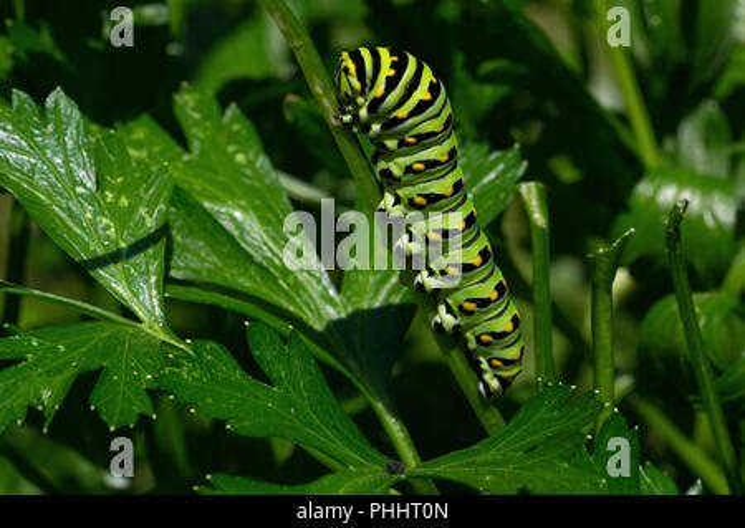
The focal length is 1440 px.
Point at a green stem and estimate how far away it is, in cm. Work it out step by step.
Pixel: (540, 280)
Edges: (535, 182), (542, 386)
Size in pixels = sqrt((542 - 535)**2 + (386 - 182)**2) = 204 px
True size ~ 2.2 cm
Distance from the camera = focal length * true size / size in pixels = 1440 * 2.2 / 204 = 15.5 cm
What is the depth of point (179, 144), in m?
0.182
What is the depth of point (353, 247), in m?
0.173
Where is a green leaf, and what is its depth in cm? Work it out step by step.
Pixel: (255, 244)
Edges: (146, 118), (388, 396)
Size in pixels = sqrt((388 - 146)**2 + (396 - 118)**2) = 369 px
True size ~ 4.3 cm
Distance from the camera = focal length * true size / size in pixels = 1440 * 4.3 / 369 = 16.8 cm
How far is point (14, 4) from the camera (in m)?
0.188
